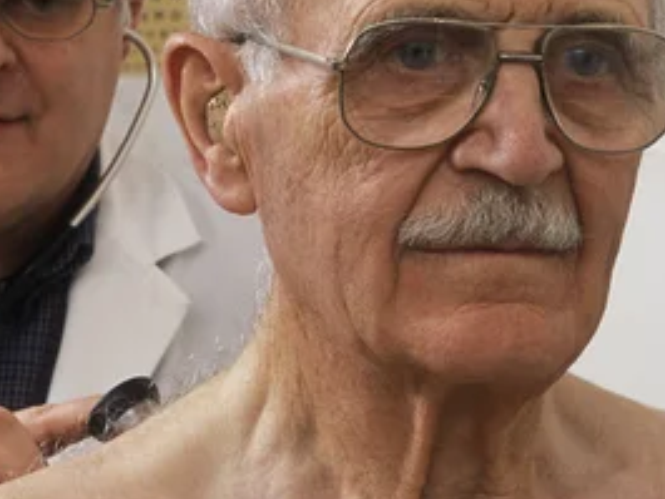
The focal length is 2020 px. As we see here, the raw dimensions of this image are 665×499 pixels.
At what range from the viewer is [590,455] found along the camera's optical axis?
1282 mm

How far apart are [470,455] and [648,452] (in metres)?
0.15

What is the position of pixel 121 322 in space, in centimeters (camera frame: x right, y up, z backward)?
(-20, -7, -190)

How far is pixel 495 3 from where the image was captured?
1079 millimetres

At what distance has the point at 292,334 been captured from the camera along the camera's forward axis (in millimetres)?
1201

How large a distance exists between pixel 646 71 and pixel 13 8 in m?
0.81

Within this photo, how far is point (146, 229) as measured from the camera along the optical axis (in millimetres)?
2030

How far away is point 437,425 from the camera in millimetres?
1169

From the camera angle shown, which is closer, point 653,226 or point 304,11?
point 304,11

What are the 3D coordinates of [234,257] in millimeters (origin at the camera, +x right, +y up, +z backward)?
(-101, -8, -2069)

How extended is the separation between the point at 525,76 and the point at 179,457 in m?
0.32

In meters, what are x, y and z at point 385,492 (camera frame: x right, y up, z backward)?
(0.03, -0.14, -1.19)

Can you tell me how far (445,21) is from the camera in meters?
1.08

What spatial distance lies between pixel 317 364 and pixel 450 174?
0.54ft

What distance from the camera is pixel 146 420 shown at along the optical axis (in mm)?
1299

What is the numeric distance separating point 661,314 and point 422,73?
724 millimetres

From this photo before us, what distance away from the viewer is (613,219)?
1120 millimetres

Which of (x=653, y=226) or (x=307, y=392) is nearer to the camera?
(x=307, y=392)

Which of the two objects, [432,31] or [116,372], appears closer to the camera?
[432,31]

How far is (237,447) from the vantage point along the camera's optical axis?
122cm

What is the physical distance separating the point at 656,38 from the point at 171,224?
3.22 feet
